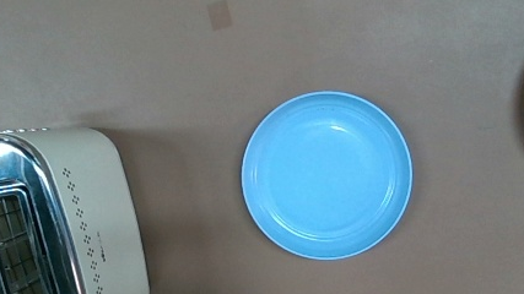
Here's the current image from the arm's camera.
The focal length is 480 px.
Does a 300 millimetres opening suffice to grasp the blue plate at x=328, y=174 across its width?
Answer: yep
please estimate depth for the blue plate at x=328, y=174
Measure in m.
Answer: Roughly 0.574 metres from the viewpoint.
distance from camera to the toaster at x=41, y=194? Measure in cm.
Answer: About 41.5 centimetres from the camera.
